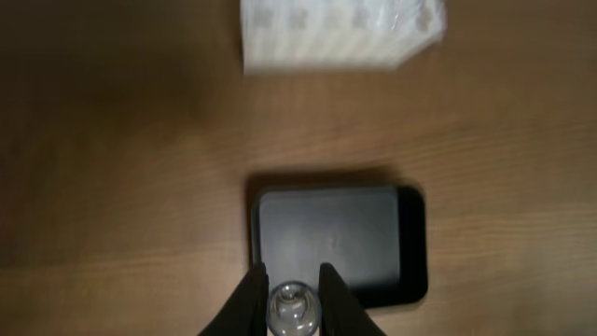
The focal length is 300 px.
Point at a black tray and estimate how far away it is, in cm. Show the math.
Location: (351, 227)
Edges: (251, 248), (425, 245)
Apparent size = √((425 - 251)² + (248 - 245)²) = 174 px
True size ≈ 18.6 cm
Depth = focal length · true size / apparent size = 300 · 18.6 / 174 = 32.1 cm
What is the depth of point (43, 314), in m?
0.296
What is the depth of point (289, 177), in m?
0.338
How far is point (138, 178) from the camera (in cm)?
31.3
